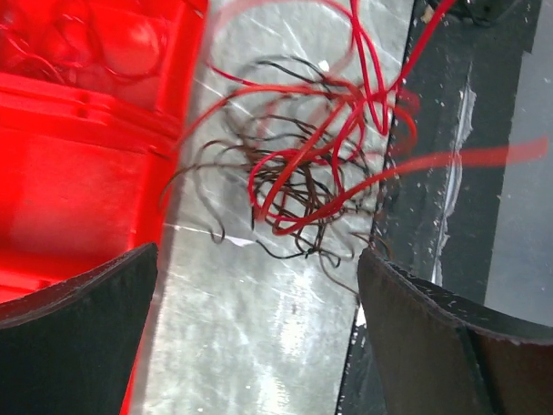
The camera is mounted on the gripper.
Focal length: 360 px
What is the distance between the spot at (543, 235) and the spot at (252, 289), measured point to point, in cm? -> Roughly 28.5cm in a straight line.
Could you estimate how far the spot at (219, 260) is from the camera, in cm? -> 30.8cm, roughly.
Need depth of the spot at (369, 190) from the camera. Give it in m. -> Approximately 0.329m.
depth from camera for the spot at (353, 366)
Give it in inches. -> 12.5in from the camera.
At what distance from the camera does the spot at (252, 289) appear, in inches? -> It's about 12.2in away.
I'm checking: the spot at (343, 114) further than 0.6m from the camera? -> Nope.
